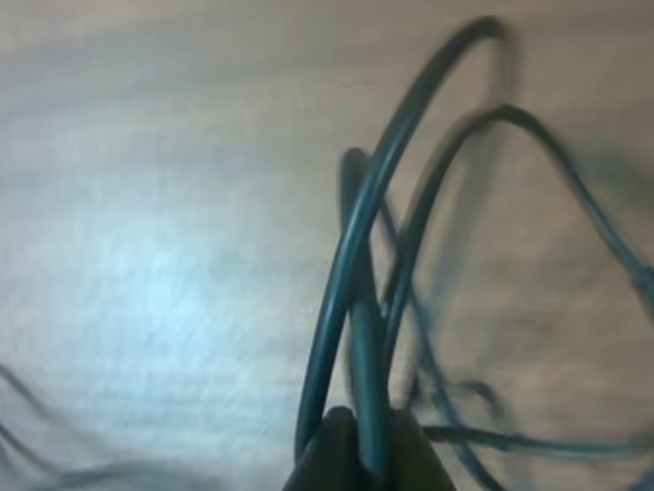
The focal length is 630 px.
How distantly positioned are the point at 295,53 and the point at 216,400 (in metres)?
0.169

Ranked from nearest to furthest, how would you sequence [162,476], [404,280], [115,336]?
[404,280], [162,476], [115,336]

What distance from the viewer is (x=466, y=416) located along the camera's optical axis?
0.790 ft

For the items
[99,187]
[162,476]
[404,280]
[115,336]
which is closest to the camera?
[404,280]

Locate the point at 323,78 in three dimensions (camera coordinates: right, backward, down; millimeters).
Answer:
(-2, -301, -81)

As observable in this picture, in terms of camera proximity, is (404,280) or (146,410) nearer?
(404,280)

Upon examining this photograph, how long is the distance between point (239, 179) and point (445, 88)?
0.352ft

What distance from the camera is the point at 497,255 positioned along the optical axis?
9.81 inches

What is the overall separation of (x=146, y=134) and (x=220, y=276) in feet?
0.310

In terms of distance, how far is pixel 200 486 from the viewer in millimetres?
280

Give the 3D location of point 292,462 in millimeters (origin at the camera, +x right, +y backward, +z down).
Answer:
(-14, -265, 89)

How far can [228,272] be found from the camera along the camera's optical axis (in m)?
0.298

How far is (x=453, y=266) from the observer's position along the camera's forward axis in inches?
10.05

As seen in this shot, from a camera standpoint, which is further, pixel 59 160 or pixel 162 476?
pixel 59 160

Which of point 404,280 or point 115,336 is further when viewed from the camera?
point 115,336

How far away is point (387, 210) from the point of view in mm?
273

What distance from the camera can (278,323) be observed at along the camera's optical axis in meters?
0.282

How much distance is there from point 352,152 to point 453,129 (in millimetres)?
49

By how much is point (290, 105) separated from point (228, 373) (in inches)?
5.06

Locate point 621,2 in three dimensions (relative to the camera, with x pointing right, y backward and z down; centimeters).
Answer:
(12.4, -25.0, -10.2)

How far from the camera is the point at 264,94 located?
313 millimetres

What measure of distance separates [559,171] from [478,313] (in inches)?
2.59

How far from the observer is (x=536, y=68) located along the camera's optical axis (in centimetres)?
25.9
